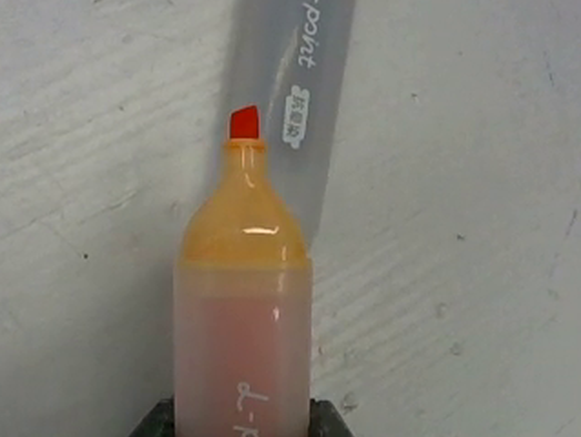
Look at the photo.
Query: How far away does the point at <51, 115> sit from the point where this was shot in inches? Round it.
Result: 6
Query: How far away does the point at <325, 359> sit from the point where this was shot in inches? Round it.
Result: 6
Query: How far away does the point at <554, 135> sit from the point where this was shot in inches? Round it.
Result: 8
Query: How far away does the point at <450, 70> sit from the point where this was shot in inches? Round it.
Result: 7
